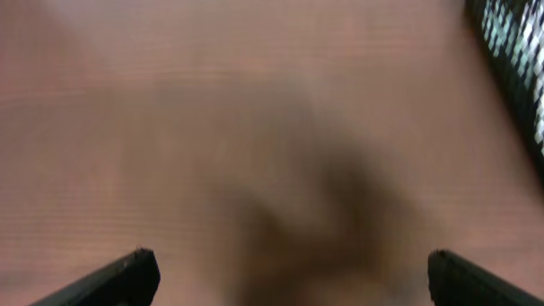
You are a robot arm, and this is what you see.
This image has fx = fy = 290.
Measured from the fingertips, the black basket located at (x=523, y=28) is 24.2 centimeters away.
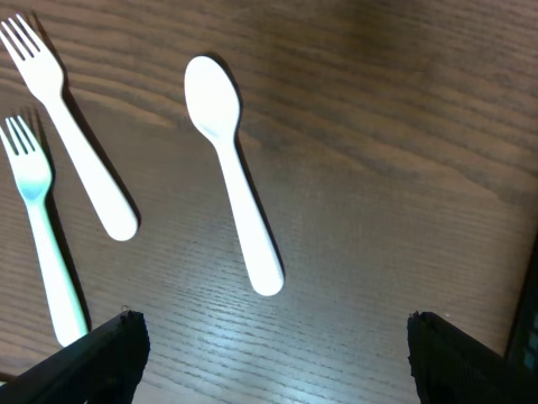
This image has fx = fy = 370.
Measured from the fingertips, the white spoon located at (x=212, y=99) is 17.6 centimeters away.
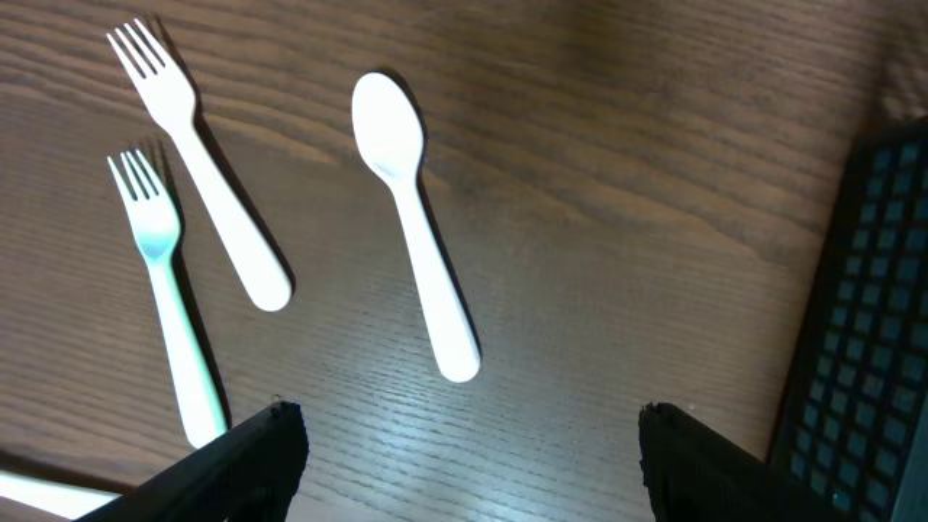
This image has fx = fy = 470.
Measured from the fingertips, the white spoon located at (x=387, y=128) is 17.6 centimeters away.
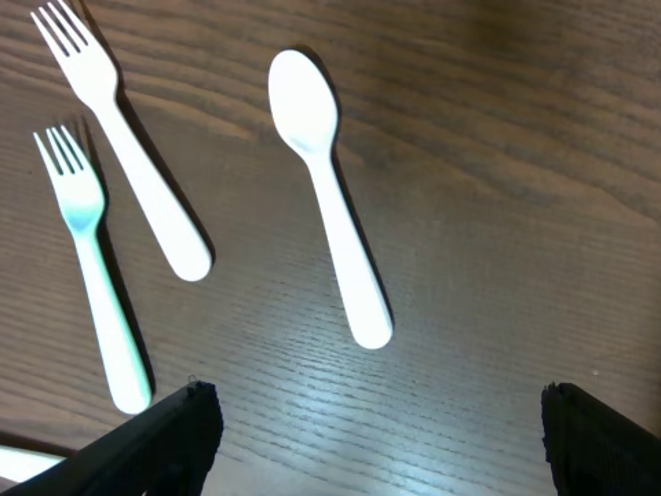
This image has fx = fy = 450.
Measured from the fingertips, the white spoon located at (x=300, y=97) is 17.9 centimeters away.
